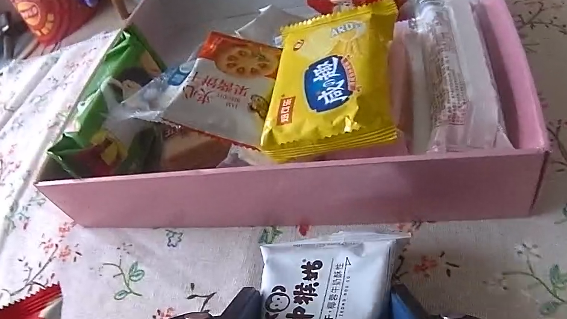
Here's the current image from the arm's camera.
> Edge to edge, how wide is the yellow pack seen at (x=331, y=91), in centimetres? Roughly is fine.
Maybe 5 centimetres.
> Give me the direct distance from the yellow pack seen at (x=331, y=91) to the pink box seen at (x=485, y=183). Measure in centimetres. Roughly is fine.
~7 centimetres
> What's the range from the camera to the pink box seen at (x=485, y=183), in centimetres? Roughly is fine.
It's 17 centimetres away.
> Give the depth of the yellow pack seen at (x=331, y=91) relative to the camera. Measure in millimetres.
Looks like 188 millimetres.
